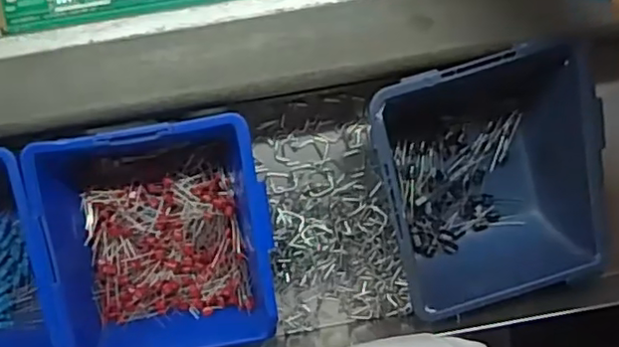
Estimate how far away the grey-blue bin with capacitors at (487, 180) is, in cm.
37.1
